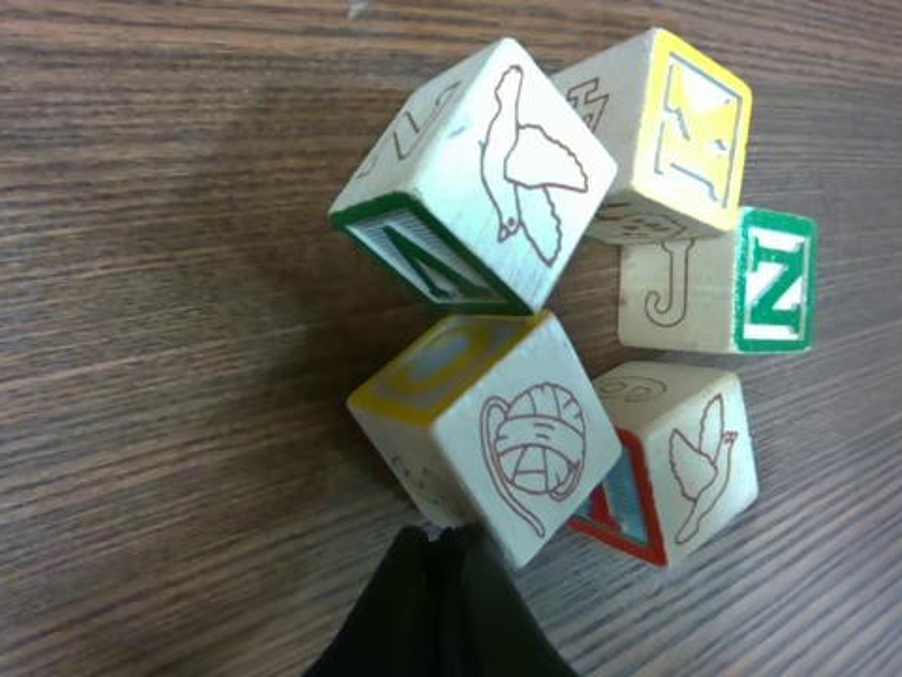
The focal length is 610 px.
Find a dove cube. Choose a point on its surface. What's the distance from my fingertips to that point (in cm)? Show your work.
Where the fingertips would meet: pixel (438, 556), depth ≈ 9.5 cm
Dove cube: pixel (688, 461), depth ≈ 11.5 cm
Ahead = object depth − fingertip depth = 11.5 − 9.5 = 2.0 cm
Right of the fingertips ≈ 4.7 cm
Down from the fingertips ≈ -1.1 cm
Distance = √(ahead² + right² + down²) = √(2.0² + 4.7² + (-1.1)²) = 5.2 cm
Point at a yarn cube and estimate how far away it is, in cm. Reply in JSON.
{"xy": [500, 452], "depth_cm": 9.1}
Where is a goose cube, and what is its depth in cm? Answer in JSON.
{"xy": [482, 179], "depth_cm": 8.6}
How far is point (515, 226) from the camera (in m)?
0.09
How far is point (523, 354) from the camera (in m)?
0.09
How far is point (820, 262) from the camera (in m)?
0.19
